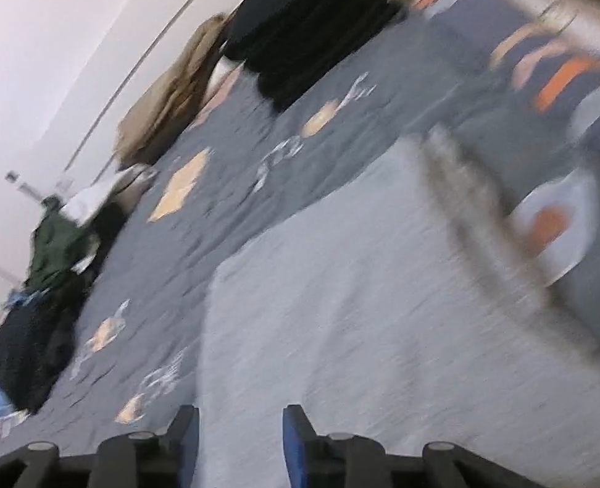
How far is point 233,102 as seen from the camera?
39.49 inches

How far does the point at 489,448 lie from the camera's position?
0.141 meters

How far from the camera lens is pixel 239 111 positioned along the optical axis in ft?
2.907

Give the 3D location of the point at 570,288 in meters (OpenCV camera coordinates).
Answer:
(0.117, 0.015, 0.173)

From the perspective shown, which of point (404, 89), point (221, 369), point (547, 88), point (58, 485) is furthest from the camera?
point (404, 89)

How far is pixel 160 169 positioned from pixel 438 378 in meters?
1.277

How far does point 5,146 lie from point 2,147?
2.5 cm

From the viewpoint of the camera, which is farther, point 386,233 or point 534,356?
point 386,233

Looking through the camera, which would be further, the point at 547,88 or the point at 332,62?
the point at 332,62

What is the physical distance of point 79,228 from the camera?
4.199 feet

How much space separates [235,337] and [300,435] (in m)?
0.263

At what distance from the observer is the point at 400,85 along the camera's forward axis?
1.431 ft

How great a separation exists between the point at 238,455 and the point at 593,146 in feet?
0.921

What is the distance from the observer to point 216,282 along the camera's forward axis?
45.7 cm

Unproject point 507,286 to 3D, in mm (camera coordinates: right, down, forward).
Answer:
(88, 15, 180)

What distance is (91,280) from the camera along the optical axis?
3.905ft

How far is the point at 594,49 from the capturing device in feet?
0.947

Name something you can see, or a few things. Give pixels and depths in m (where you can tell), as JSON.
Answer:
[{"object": "light grey cloth", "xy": [370, 301], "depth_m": 0.257}, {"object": "bed", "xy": [370, 153]}]
